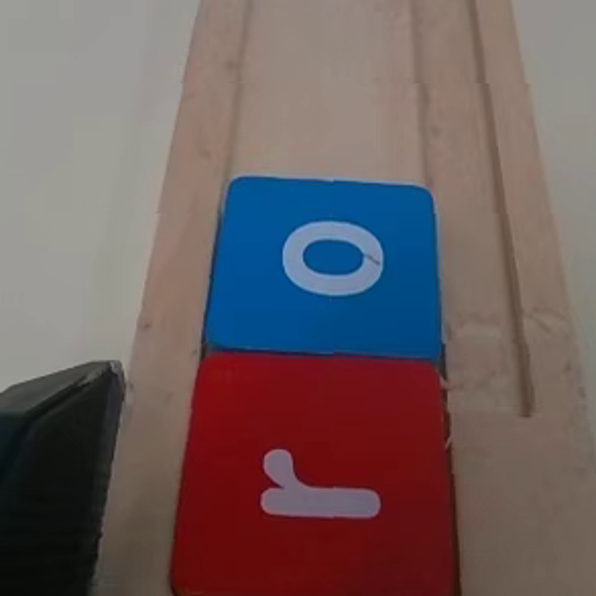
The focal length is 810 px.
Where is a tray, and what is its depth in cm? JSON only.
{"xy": [334, 90], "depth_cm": 14.1}
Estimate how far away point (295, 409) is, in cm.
9.6
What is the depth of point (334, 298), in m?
0.104
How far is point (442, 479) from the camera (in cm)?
9.1
